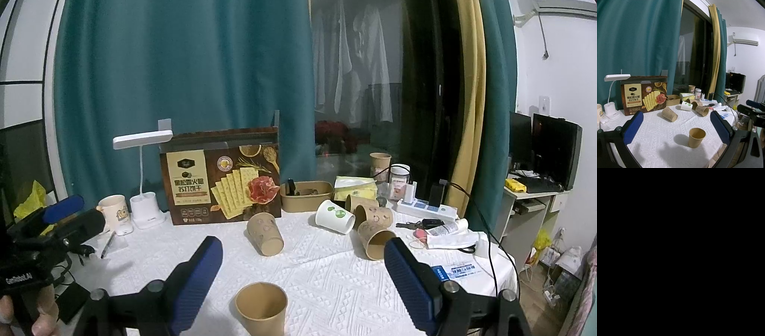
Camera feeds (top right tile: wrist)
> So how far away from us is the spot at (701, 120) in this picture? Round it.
50 cm
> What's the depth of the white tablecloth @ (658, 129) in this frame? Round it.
37 cm
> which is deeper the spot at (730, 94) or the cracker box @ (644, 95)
The spot at (730, 94)
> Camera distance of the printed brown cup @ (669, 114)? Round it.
46 cm
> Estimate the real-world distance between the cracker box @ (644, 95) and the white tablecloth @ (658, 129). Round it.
24 cm
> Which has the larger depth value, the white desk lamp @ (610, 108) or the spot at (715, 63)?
The spot at (715, 63)
